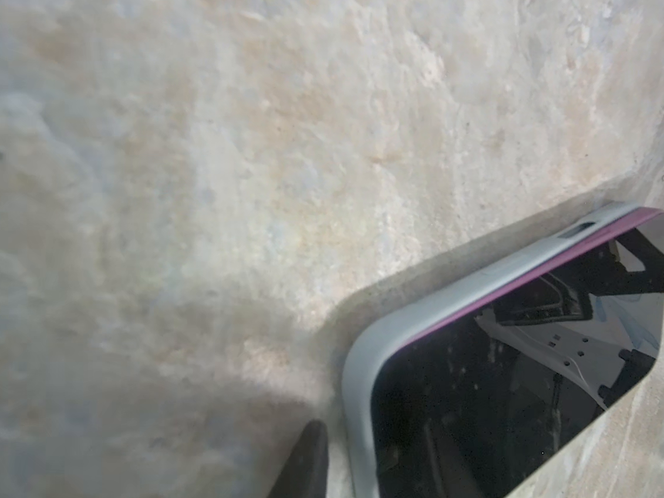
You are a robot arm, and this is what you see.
1. how much do we shift the wrist sideways to center the fingers on the phone
Round it. Answer in a sentence.
That's 0.04m right.
